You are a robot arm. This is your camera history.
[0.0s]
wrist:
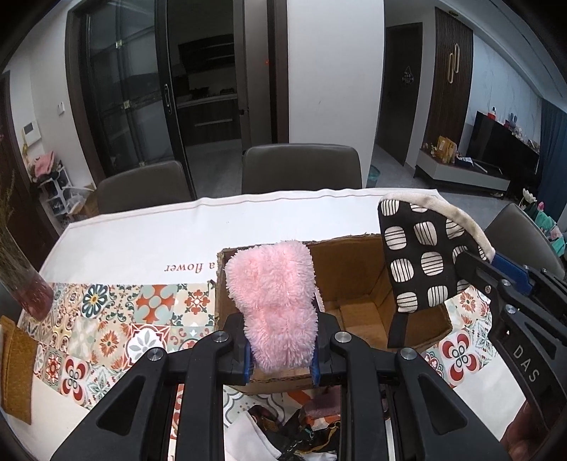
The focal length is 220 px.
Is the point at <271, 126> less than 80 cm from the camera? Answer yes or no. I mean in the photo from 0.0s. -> No
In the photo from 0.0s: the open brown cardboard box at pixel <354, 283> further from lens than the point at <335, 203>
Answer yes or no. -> No
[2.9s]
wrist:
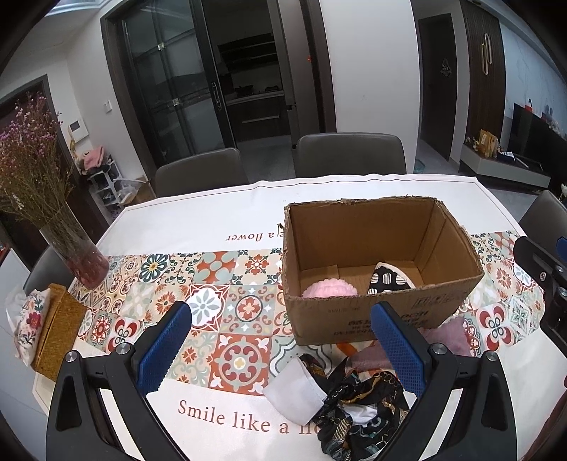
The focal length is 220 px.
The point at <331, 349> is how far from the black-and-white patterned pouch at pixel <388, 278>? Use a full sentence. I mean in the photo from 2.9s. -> Taking depth into account, the black-and-white patterned pouch at pixel <388, 278> and the point at <331, 349> are 14 cm apart.
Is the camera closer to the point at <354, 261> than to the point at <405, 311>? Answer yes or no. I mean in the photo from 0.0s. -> No
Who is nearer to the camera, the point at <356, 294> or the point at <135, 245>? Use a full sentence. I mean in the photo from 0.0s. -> Checking the point at <356, 294> against the point at <135, 245>, the one with less depth is the point at <356, 294>.
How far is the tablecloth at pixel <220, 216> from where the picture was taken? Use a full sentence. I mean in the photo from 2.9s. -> The camera is separated from the tablecloth at pixel <220, 216> by 59 cm.
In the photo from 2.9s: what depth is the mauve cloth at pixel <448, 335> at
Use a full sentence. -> The distance from the camera to the mauve cloth at pixel <448, 335> is 25 cm.
